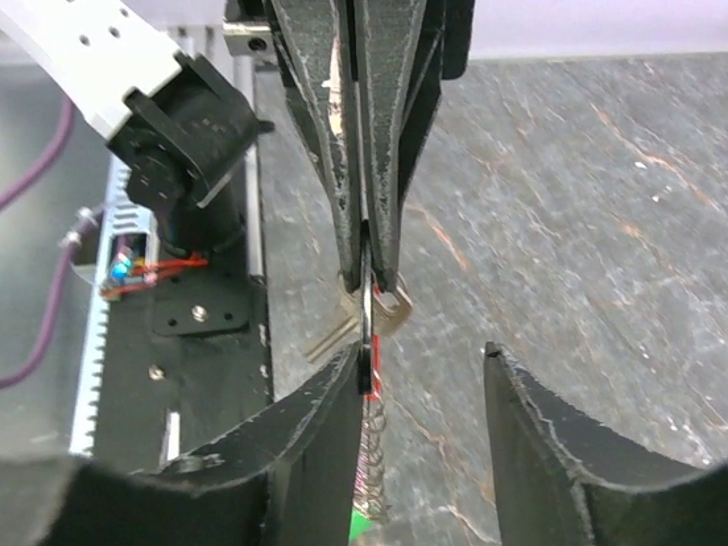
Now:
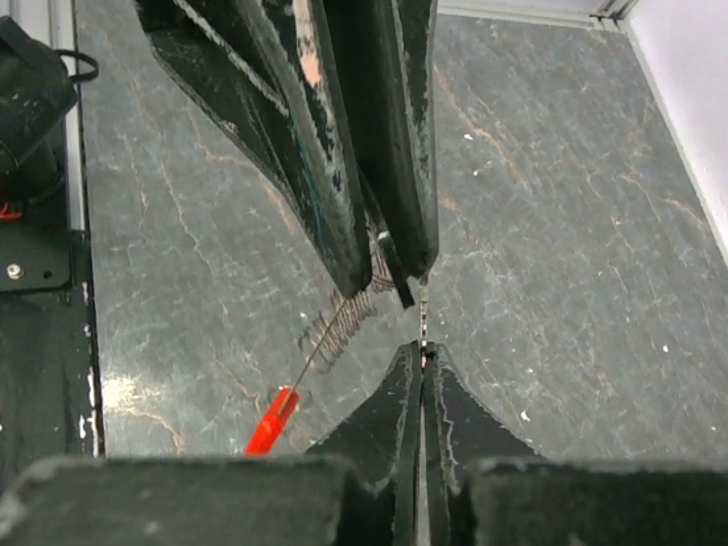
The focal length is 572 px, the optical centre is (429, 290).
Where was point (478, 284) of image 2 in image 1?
[681, 312]
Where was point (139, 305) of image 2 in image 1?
[313, 345]
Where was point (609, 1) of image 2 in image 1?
out of view
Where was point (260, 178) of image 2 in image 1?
[427, 219]
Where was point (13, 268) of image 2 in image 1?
[198, 310]
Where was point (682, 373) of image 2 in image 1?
out of view
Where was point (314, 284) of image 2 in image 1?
[493, 319]
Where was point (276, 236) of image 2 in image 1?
[448, 273]
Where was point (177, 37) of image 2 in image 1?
moved
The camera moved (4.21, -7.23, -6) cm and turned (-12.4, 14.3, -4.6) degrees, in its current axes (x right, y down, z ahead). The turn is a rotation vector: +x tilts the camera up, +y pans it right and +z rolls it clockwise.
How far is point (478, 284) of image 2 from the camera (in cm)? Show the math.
Match in image 1: (681, 312)
Lens distortion: small
With the camera's turn undone = (681, 312) rotated by (12.4, -14.3, 4.6) degrees = (528, 203)
Shift in y = 203 - 284 = -81 px
Pixels from centre = 203 - 290 = -87 px
Depth = (focal length * move down - pixels from centre * move ahead) / shift = (572 * (-7.23) - (-87) * (-6)) / (-81) = (-4135.56 - 522) / (-81) = -4657.56 / (-81) = 57.5 cm
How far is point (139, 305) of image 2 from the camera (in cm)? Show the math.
Match in image 1: (313, 345)
Lens distortion: small
With the camera's turn undone = (313, 345) rotated by (12.4, -14.3, 4.6) degrees = (152, 203)
Shift in y = 203 - 305 = -102 px
Pixels from centre = 203 - 290 = -87 px
Depth = (focal length * move down - pixels from centre * move ahead) / shift = (572 * (-7.23) - (-87) * (-6)) / (-102) = (-4135.56 - 522) / (-102) = -4657.56 / (-102) = 45.7 cm
